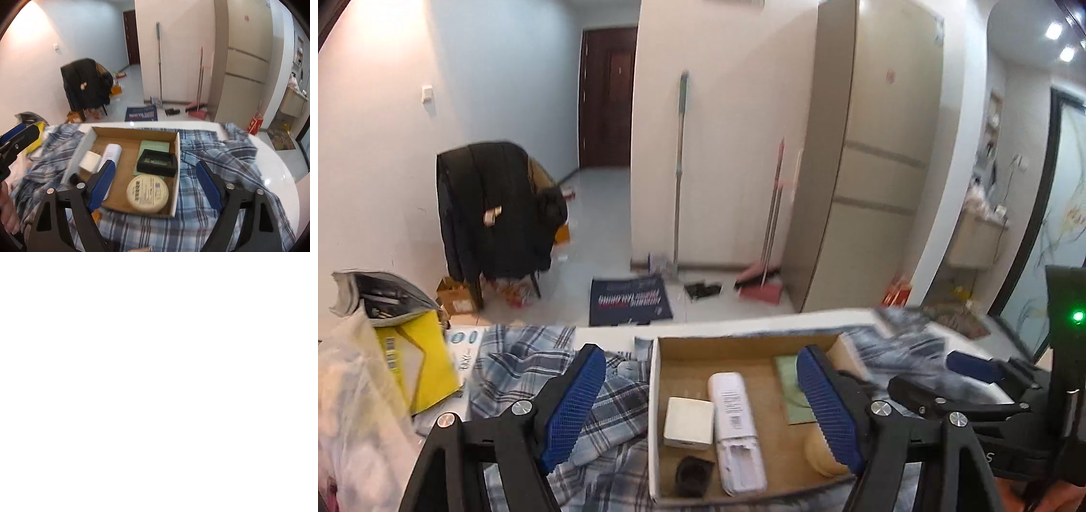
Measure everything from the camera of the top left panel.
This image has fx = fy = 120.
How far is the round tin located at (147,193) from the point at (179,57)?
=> That's roughly 147.8cm.
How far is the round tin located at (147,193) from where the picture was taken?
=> Looks like 17.3cm.
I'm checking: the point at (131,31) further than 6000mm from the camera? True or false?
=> False.
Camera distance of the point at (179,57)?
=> 123.7cm.
